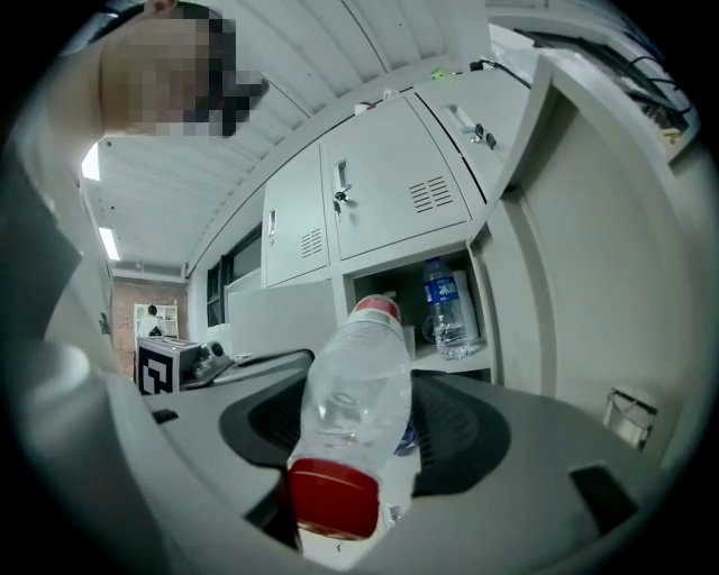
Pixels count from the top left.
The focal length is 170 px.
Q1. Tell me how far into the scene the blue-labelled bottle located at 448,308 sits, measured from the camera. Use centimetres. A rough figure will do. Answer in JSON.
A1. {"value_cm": 32}

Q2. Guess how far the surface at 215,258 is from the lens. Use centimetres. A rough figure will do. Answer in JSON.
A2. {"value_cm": 272}

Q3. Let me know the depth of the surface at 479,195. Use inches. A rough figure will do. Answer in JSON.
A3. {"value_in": 9}

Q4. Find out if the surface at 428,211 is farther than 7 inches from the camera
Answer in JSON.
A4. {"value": true}

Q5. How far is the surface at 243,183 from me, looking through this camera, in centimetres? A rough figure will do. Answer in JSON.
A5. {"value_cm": 159}

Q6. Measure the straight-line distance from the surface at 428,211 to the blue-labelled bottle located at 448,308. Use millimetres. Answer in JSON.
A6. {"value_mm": 190}

